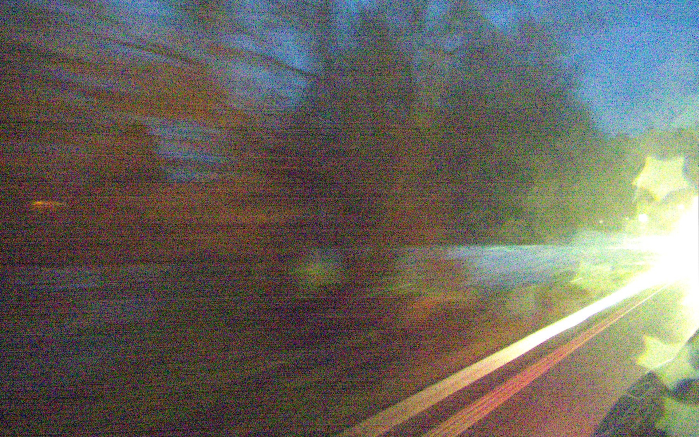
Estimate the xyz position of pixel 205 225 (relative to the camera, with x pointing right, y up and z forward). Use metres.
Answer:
(-1.11, -0.09, 2.88)

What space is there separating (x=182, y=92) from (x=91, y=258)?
1322 millimetres

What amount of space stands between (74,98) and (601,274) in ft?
34.8

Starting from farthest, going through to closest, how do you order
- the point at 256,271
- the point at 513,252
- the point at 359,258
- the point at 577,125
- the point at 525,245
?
the point at 577,125, the point at 525,245, the point at 513,252, the point at 256,271, the point at 359,258

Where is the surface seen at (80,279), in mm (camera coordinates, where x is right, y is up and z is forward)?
(-3637, -858, 4966)

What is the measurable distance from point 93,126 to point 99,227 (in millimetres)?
729

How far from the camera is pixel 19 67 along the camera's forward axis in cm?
279

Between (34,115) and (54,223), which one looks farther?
(34,115)

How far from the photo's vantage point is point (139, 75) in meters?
2.31

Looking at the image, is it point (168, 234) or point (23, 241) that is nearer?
point (23, 241)

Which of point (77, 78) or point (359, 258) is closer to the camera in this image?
point (77, 78)

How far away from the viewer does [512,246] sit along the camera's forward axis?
65.6 feet

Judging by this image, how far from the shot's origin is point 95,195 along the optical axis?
2.60m

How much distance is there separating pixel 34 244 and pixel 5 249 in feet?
0.51

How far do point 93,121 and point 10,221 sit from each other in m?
0.84

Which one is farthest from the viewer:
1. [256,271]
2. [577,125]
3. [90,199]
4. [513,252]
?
[577,125]

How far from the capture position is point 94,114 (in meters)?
2.62

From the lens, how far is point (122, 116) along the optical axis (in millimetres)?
2749

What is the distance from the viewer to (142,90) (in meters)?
2.56

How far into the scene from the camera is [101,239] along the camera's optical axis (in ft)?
7.88

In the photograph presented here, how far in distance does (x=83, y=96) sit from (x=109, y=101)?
15 cm

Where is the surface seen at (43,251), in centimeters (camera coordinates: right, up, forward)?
(-190, -23, 228)

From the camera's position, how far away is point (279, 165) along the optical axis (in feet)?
19.9
